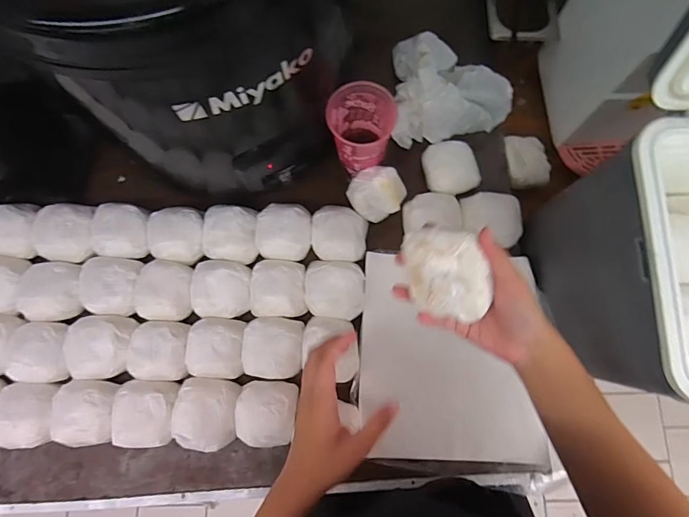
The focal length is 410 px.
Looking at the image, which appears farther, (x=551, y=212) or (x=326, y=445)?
(x=551, y=212)

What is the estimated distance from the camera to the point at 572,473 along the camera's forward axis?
1.143 feet

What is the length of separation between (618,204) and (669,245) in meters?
0.058

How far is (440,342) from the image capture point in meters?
0.551

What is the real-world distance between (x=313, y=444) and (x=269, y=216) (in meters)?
0.331

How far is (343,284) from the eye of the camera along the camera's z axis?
565 mm

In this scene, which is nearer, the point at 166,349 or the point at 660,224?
the point at 660,224

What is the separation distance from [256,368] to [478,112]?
0.490m

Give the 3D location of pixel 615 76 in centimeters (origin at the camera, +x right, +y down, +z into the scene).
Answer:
(36.0, -24.2, 53.5)

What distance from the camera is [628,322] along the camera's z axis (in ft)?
1.222

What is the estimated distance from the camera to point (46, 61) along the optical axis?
0.370m

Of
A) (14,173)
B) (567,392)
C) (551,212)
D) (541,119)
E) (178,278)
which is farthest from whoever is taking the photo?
(541,119)

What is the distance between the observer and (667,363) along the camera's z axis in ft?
1.078

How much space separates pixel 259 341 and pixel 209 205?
0.219 meters

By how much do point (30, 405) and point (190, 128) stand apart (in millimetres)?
401

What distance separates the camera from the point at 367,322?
573 mm

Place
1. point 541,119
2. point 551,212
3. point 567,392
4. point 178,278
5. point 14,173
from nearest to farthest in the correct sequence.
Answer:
point 567,392
point 551,212
point 178,278
point 14,173
point 541,119

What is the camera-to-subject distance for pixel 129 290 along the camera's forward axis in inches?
22.55

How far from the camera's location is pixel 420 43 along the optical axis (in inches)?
24.64

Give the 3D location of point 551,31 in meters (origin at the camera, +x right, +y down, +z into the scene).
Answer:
(0.342, -0.375, 0.670)

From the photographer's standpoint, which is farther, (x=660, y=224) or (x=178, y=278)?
(x=178, y=278)

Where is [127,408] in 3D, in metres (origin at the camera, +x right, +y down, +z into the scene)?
(-0.271, 0.188, 0.531)

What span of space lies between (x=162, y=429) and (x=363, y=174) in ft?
1.388
